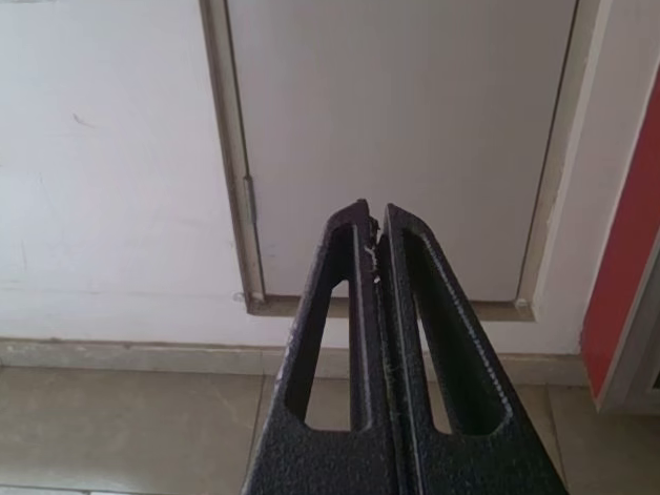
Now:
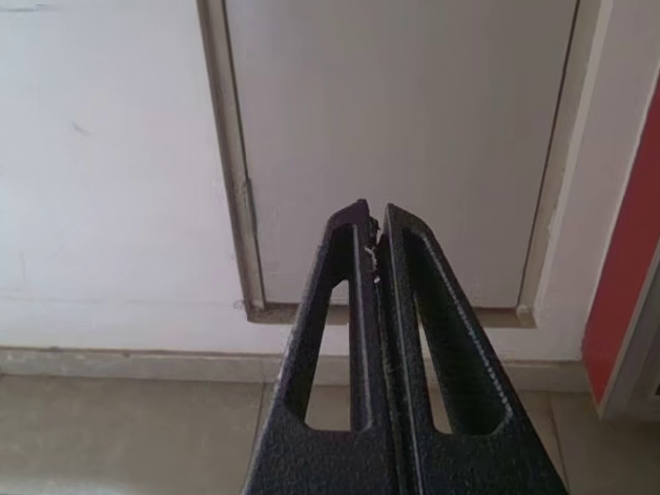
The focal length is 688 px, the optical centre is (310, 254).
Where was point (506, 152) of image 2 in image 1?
[505, 146]
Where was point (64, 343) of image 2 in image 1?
[64, 334]
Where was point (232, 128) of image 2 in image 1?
[233, 121]
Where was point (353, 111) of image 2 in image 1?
[354, 104]
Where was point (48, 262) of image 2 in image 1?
[49, 253]
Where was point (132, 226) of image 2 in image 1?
[133, 218]
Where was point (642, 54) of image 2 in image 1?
[642, 48]
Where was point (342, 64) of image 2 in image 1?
[342, 57]
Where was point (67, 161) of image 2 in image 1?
[68, 153]
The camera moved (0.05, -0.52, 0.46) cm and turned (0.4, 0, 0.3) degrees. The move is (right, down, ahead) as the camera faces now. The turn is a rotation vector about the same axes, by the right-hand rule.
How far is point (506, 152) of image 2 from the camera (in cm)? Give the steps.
Match in image 1: (505, 146)
Lens distortion: small
Corrected for the turn = (505, 146) rotated by (-0.4, 0, -0.3) degrees = (504, 150)
Parallax in x = 504 − 506 = -2 px, too small to triangulate
Estimated depth ≈ 112.4 cm
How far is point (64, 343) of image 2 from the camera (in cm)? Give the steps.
Match in image 1: (64, 334)
Lens distortion: small
Corrected for the turn = (64, 334) rotated by (-0.4, 0, -0.3) degrees = (64, 340)
Parallax in y = 340 − 343 = -3 px, too small to triangulate
Estimated depth ≈ 150.9 cm
